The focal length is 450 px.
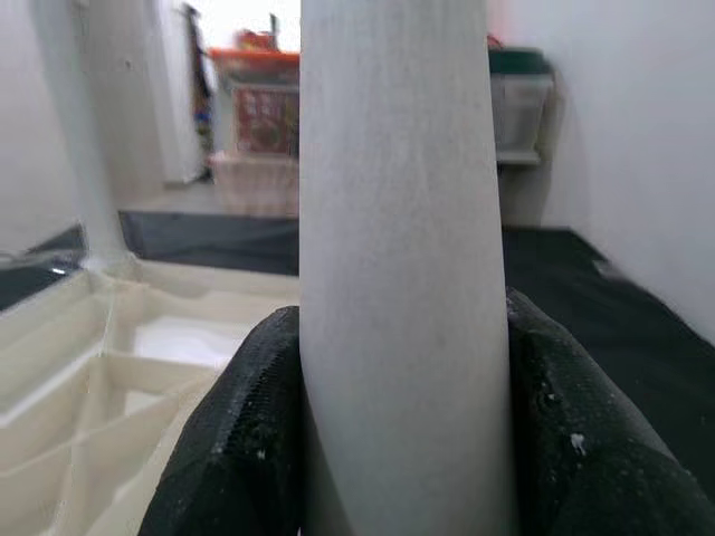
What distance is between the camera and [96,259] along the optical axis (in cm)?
51.4

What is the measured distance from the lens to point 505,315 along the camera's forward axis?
0.070 m

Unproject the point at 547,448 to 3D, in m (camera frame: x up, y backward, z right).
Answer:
(-0.024, -0.059, 0.025)

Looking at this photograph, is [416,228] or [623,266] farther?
[623,266]

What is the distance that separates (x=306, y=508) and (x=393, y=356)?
0.028 m

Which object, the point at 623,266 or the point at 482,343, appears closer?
the point at 482,343

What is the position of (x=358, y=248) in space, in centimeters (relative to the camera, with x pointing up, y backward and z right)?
(0.2, -6.2, 0.0)

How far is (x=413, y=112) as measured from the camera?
0.061m

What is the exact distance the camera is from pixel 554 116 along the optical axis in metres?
0.858

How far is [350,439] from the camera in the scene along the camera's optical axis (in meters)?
0.064

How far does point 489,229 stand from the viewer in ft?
0.215

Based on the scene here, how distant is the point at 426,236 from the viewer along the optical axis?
6.1 centimetres

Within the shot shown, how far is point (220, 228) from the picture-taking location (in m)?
0.845

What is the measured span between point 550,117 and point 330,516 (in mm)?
950

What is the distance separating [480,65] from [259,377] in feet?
0.181

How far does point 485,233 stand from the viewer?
6.5cm

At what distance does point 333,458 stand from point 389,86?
0.053m

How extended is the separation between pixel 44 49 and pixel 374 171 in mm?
512

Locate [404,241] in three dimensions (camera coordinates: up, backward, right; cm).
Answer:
(0.3, -6.1, 0.6)
